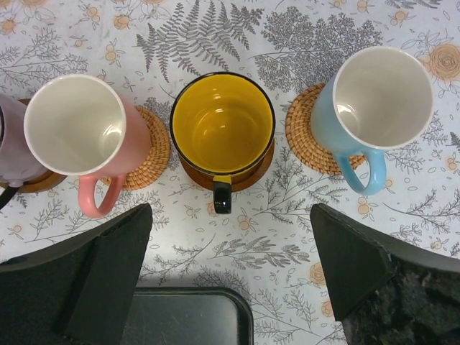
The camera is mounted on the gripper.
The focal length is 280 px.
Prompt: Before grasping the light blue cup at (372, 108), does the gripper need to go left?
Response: No.

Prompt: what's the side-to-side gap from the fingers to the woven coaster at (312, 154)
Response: 9.1 centimeters to the right.

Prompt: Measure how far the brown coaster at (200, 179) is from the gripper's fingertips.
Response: 17.5 centimeters.

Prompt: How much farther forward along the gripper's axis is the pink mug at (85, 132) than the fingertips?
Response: 13.7 centimeters.

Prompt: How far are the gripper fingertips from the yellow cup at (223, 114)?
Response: 18.9 centimeters.

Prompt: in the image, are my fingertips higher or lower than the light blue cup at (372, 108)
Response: Lower.

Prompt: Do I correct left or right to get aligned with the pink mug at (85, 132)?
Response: Left.

